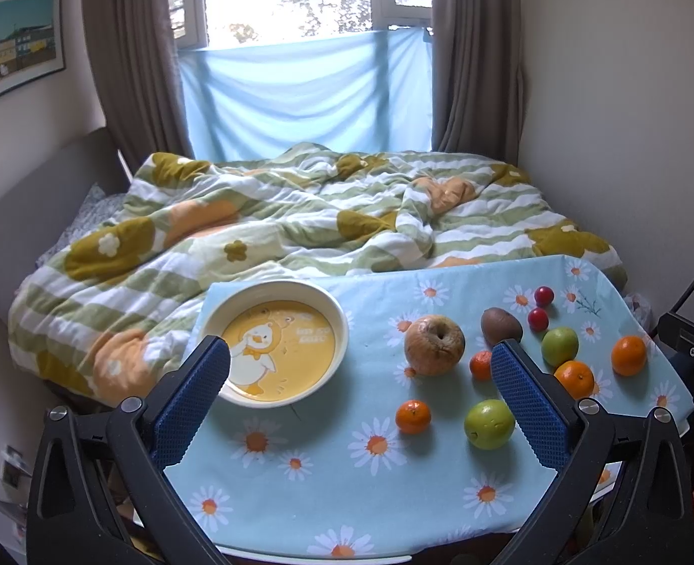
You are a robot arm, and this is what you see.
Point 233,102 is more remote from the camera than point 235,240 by 498 mm.
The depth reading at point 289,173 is 1110 mm.
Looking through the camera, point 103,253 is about 725 mm away.
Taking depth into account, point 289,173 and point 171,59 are 852 mm apart.
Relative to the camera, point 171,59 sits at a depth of 972 mm.
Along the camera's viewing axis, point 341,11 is 1065 mm out.
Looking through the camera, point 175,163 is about 988 mm away.
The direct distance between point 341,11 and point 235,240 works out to 1229 mm.
